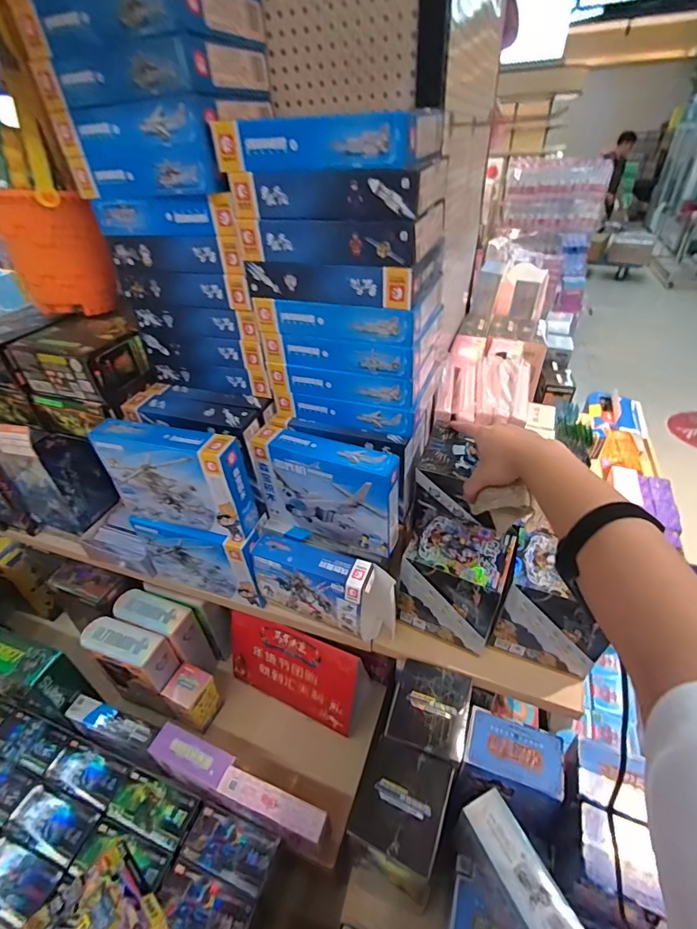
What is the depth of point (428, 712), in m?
0.57
